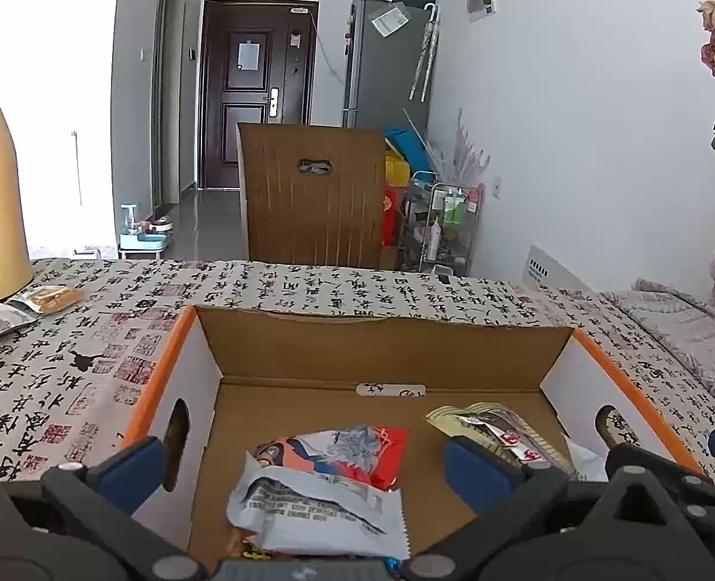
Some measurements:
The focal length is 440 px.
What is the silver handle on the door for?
Opening the door
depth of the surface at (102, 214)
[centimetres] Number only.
235
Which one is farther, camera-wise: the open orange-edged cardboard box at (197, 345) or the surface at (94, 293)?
surface at (94, 293)
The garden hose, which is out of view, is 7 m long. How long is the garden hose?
7 m
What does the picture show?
A gripper reaches over an open cardboard box holding several wrapped packets, on a cloth-covered table in a room with a dark door in the background.
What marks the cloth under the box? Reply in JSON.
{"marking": "black calligraphy-style characters and red seal-like stamps"}
